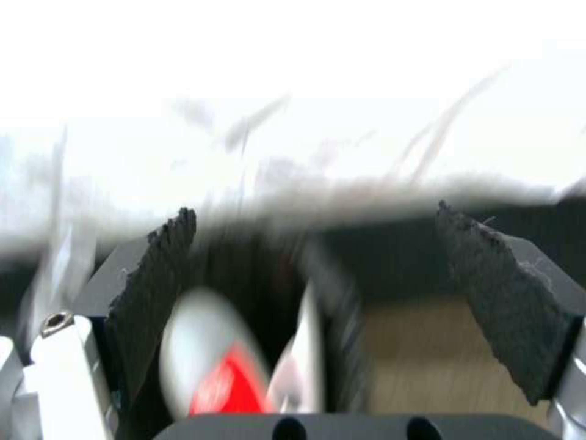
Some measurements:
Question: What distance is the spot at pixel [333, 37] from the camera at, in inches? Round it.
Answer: It's 10 in away.

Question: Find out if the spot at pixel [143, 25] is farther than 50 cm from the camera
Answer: no

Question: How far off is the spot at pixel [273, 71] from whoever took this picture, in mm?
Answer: It's roughly 276 mm from the lens.

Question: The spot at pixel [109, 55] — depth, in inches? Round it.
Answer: Depth: 12 in.

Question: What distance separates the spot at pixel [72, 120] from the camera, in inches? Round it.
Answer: I'd estimate 12 in.

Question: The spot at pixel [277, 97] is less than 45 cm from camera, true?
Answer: yes

